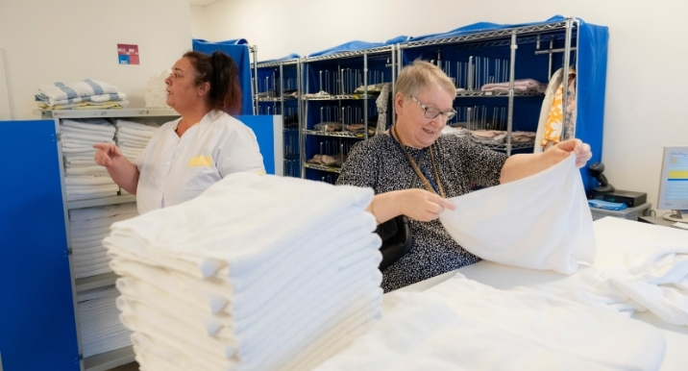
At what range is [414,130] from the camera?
186 cm

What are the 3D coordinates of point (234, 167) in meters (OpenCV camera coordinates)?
(-0.46, -0.07, 2.06)

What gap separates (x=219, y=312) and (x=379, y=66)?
5132mm

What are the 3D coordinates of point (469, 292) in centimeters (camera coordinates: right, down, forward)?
(31, 26, 122)

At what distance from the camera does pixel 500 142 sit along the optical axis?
380 centimetres

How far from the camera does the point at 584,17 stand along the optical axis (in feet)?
12.1

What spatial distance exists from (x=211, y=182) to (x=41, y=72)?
4.15ft

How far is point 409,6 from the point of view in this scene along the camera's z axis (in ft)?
16.9

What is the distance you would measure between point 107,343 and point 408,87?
6.72 feet

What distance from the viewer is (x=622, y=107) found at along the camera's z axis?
357 cm

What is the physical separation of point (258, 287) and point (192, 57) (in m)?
1.82

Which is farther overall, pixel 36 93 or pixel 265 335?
pixel 36 93

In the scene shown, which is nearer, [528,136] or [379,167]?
[379,167]

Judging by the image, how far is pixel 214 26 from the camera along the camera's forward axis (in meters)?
8.47

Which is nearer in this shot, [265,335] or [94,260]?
[265,335]

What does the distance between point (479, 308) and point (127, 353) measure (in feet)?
7.11

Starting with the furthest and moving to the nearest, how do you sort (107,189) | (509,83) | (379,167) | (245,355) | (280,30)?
(280,30)
(509,83)
(107,189)
(379,167)
(245,355)

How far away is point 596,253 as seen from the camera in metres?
1.68

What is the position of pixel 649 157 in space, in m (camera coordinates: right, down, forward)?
(2.16, -0.20, 3.50)

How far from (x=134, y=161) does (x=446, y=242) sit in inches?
61.5

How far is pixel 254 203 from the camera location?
71 cm

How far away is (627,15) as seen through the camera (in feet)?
11.3

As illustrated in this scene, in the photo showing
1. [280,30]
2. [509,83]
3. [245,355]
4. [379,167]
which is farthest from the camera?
[280,30]
